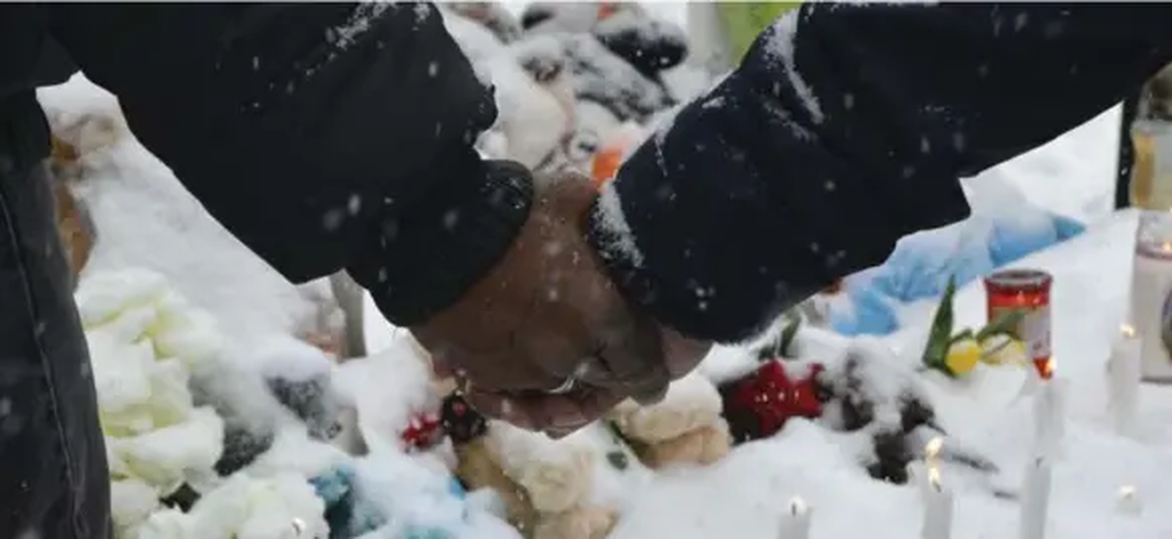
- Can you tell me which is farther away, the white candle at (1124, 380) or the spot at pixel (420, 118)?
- The white candle at (1124, 380)
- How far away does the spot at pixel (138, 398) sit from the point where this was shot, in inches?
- 68.7 in
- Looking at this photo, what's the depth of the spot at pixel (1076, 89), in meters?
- 1.495 m
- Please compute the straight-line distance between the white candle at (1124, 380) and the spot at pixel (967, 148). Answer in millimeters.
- 709 mm
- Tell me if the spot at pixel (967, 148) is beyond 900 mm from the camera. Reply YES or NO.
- YES
